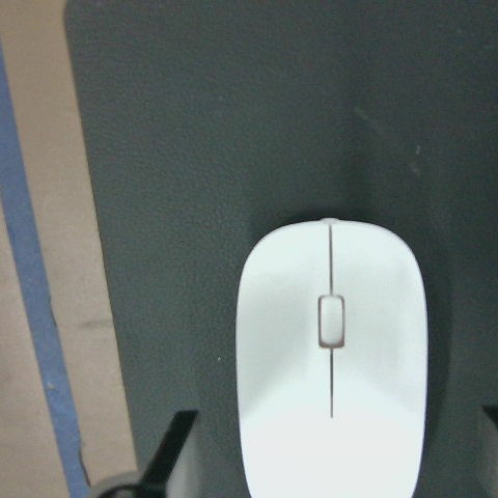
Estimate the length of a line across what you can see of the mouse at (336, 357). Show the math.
Physical span ≈ 5.8 cm
Opposite edges: (236, 357), (426, 357)
Span in pixels = 426 - 236 = 190 px
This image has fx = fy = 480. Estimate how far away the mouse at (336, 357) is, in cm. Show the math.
Distance from the camera = focal length * physical span / span in pixels = 480 * 5.8 / 190 = 14.7 cm
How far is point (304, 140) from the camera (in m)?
0.15
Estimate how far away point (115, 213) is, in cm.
15.6
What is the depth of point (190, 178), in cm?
15.2
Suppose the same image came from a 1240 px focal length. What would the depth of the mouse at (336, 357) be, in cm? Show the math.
Distance from the camera = focal length * physical span / span in pixels = 1240 * 5.8 / 190 = 37.9 cm
